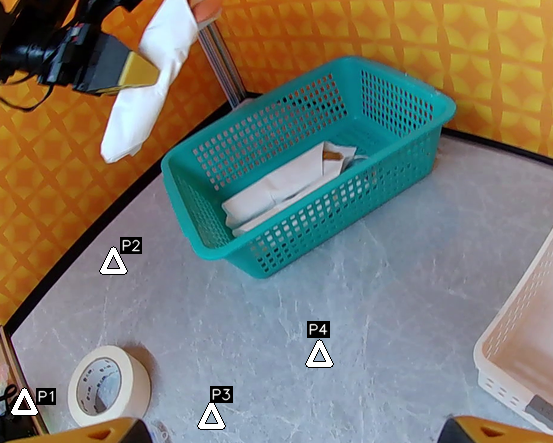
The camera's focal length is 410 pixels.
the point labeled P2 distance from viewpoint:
63.7 cm.
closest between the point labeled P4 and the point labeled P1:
The point labeled P4.
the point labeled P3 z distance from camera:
39.5 cm.
